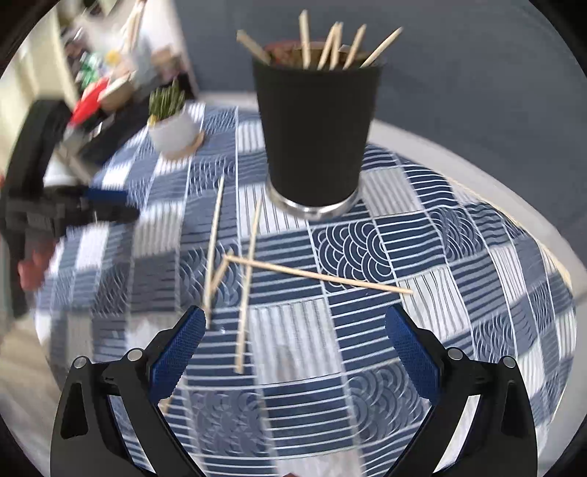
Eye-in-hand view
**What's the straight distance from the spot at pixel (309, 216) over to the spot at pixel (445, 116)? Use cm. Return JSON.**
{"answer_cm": 27.2}

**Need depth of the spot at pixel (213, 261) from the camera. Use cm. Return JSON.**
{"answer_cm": 22.5}

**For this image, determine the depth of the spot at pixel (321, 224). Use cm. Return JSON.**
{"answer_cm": 24.1}

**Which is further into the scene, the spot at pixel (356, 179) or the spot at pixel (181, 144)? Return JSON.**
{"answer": "spot at pixel (181, 144)"}

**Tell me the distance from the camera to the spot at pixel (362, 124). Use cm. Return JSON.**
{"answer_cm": 16.0}

